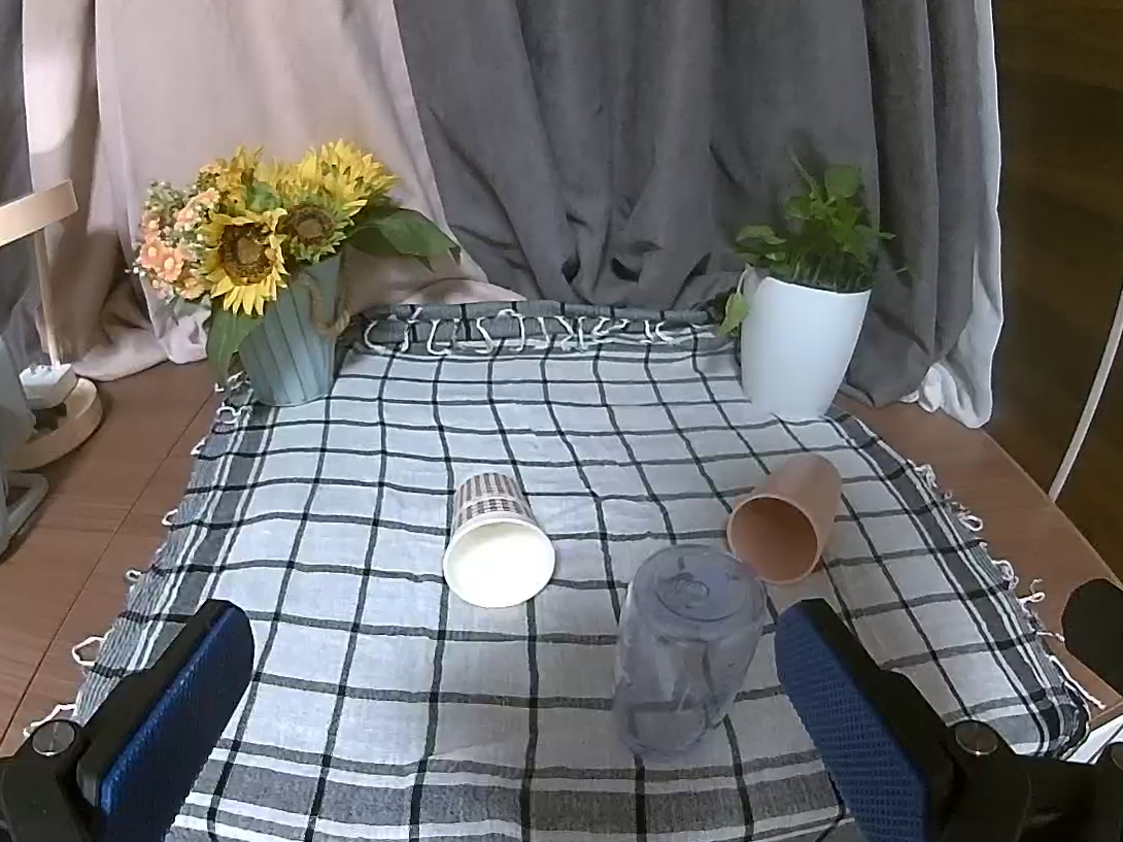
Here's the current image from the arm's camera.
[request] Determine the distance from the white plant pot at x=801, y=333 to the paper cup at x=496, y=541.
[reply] 38.8 cm
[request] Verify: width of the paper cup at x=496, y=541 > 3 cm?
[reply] Yes
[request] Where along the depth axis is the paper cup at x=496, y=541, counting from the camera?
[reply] 41.1 cm from the camera.
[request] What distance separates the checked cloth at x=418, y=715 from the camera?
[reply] Somewhere near 35.0 cm.
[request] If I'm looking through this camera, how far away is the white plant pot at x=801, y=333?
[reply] 58.7 cm or so.
